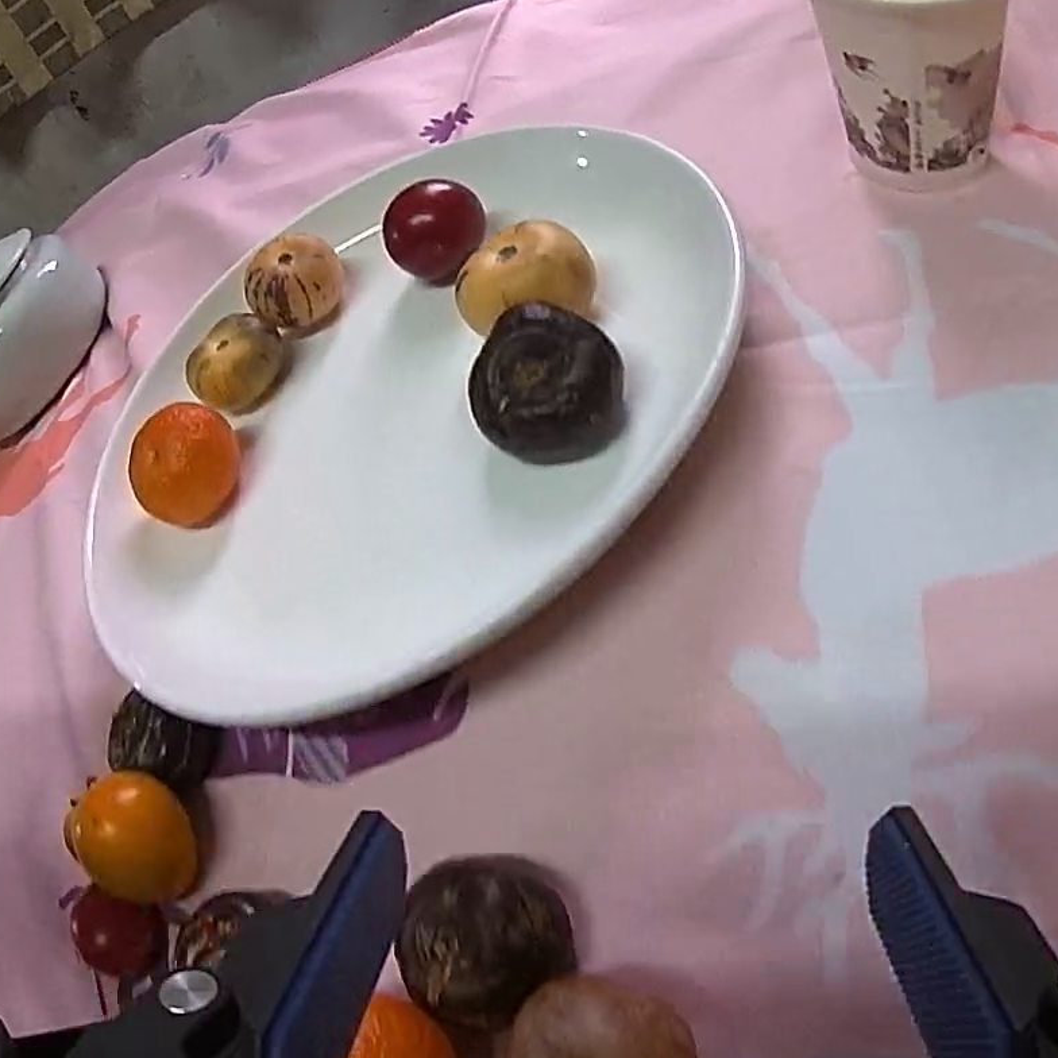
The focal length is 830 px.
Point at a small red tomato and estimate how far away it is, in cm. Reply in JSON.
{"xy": [437, 220], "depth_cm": 28.2}
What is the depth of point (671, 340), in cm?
24.6
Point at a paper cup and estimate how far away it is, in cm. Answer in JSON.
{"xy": [910, 7], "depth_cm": 18.5}
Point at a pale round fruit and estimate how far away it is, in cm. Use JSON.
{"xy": [528, 262], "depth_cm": 24.3}
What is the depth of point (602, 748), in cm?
20.6
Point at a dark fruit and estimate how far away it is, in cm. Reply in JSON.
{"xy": [543, 373], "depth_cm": 22.9}
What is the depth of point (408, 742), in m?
0.221
